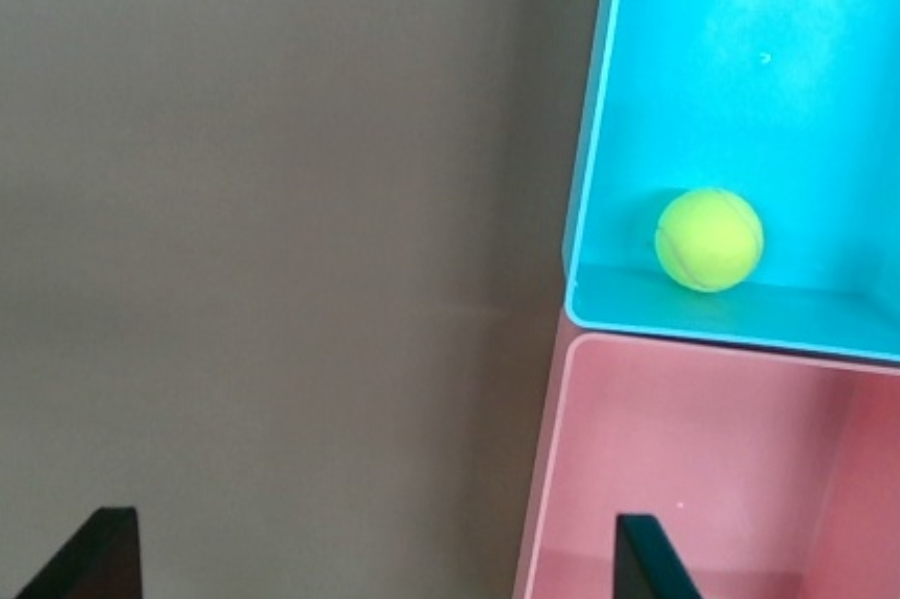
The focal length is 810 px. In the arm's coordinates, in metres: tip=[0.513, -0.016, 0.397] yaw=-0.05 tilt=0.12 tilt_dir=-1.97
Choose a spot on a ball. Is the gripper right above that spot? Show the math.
Ball: at (708, 234)
Spot straight below the gripper: (438, 192)
Gap right in the picture ≈ 0.169 m
Gap up in the picture ≈ -0.018 m
Picture right, in the arm's axes = (cos(yaw), sin(yaw)) = (cos(-0.05), sin(-0.05)) = (0.999, -0.050)
Picture up, in the arm's axes = (-sin(yaw), cos(yaw)) = (0.050, 0.999)
Move = gap right * picture right + gap up * picture up = 0.169 * (0.999, -0.050) + (-0.018) * (0.050, 0.999) = (0.168, -0.026) m
Goal = tip + move = (0.513, -0.016) + (0.168, -0.026) = (0.681, -0.042) m
Distance to move = sqrt(0.168^2 + (-0.026)^2) = 0.170 m
Lined up (within 0.02 m)? 0.170 >= 0.02, so no
